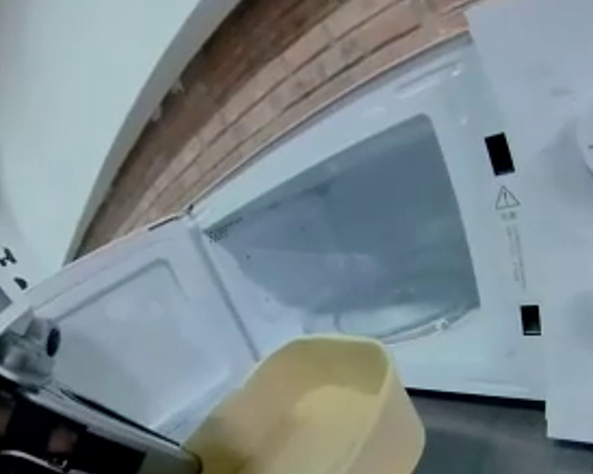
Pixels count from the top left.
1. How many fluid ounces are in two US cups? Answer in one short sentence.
Two US cups hold 16 US fluid ounces.
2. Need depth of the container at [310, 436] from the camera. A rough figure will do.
15 cm
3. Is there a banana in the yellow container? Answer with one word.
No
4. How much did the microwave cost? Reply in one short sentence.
I can't tell from the photo what the microwave cost.
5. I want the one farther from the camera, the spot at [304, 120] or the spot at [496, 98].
the spot at [304, 120]
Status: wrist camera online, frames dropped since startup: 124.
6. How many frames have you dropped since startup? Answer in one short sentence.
I have dropped 124 frames since startup.
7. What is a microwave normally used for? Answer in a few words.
Heating or cooking food
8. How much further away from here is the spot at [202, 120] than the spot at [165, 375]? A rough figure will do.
60 cm
